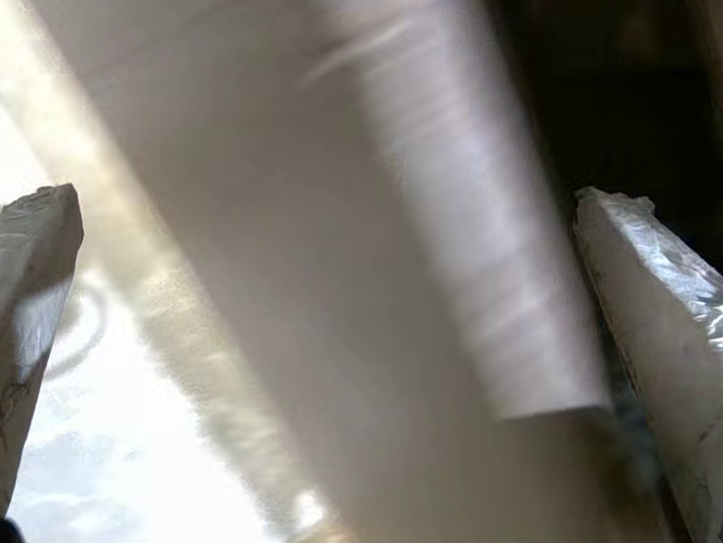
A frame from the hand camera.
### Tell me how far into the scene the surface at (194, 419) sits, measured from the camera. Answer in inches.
approximately 21.6 in

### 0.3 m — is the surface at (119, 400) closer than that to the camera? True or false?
false

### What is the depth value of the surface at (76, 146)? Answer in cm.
approximately 46.2 cm

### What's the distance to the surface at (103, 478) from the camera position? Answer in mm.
approximately 517 mm

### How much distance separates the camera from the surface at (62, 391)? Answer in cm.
approximately 49.2 cm

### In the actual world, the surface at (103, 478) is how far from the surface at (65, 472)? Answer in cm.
approximately 3.1 cm

